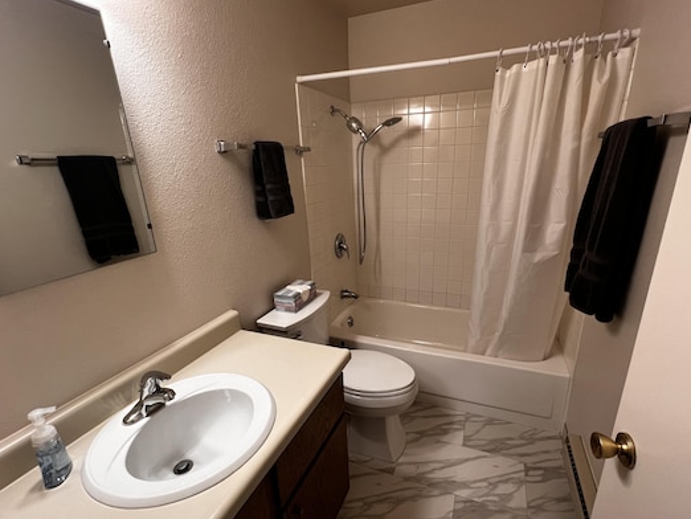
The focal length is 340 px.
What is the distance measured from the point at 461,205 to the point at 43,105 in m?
2.14

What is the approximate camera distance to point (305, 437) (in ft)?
3.23

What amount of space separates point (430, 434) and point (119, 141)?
188 centimetres

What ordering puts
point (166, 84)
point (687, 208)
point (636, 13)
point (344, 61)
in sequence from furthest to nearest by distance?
1. point (344, 61)
2. point (636, 13)
3. point (166, 84)
4. point (687, 208)

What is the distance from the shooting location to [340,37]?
2.26 metres

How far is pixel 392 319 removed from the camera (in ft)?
8.88

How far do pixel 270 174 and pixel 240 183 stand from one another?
0.13 meters

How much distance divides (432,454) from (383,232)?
60.1 inches

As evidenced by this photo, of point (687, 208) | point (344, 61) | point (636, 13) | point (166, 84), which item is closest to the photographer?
point (687, 208)

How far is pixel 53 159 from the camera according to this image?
0.87 metres

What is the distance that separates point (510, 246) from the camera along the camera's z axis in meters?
1.76

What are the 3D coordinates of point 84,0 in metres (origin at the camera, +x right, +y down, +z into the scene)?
(-0.66, -0.66, 0.92)

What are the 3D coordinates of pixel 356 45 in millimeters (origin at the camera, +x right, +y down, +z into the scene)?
(80, -1416, 2351)

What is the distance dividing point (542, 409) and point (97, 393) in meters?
1.96

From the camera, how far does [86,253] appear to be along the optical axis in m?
0.93

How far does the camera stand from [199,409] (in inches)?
40.1

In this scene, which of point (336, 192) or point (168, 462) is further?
point (336, 192)

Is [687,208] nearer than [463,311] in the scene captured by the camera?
Yes

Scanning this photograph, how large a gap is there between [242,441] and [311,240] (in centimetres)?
134

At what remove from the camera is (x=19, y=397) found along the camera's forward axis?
2.64 ft

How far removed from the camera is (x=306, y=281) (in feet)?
6.15

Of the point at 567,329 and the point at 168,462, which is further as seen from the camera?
the point at 567,329

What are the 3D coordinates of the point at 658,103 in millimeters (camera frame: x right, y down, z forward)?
(1016, -501, 1113)
